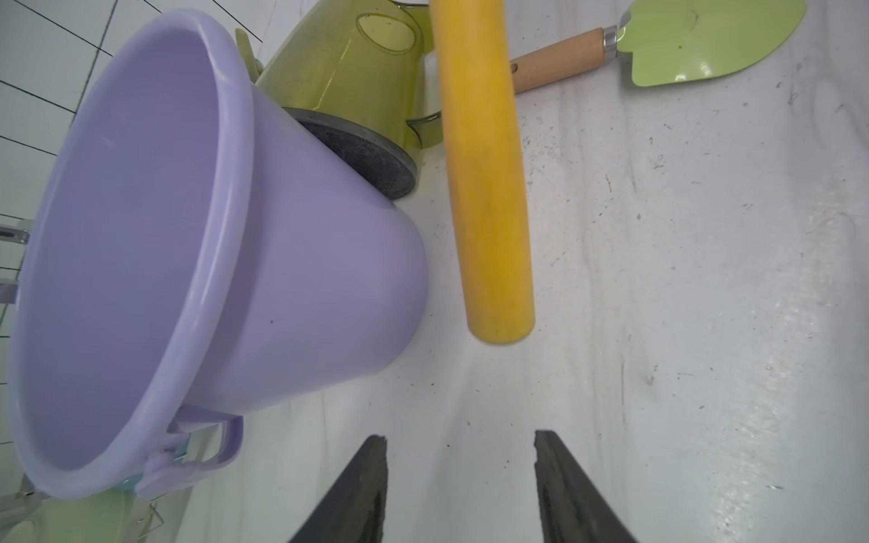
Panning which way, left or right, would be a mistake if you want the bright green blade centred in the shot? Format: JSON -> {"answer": "left"}
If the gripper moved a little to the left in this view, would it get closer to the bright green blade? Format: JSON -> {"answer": "no"}
